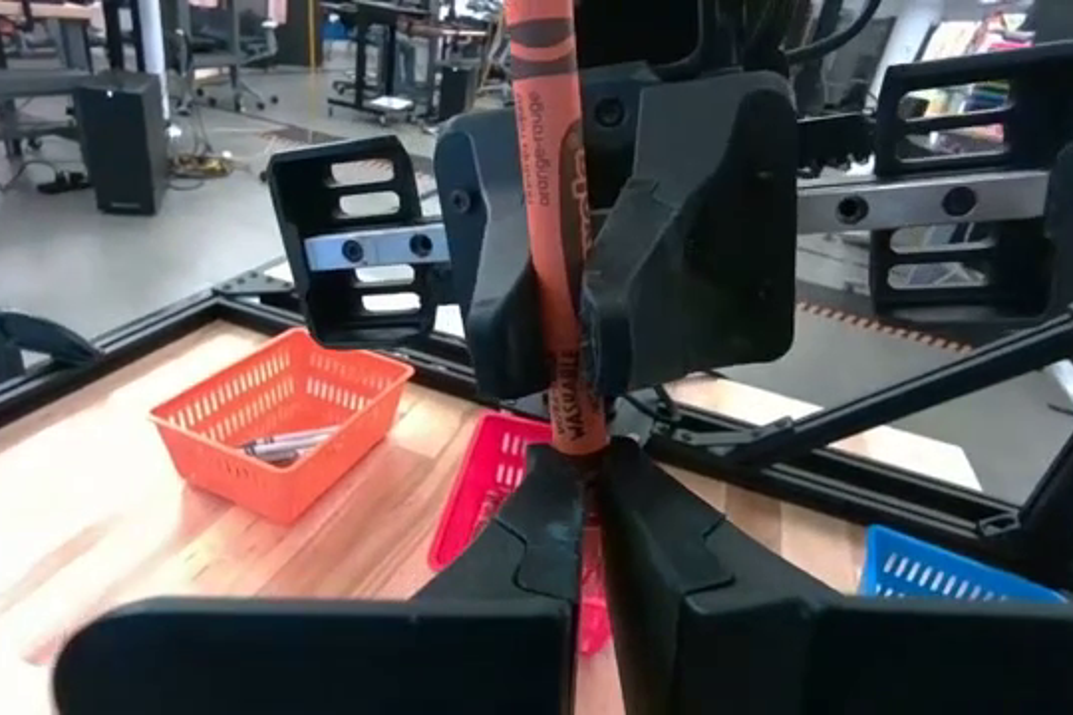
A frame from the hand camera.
How wide is the red basket located at (299,388), so I know how far to open the claw?
roughly 16.3 cm
Of the red basket located at (299,388) and the orange-red crayon, which lies nearer to the camera?
the orange-red crayon
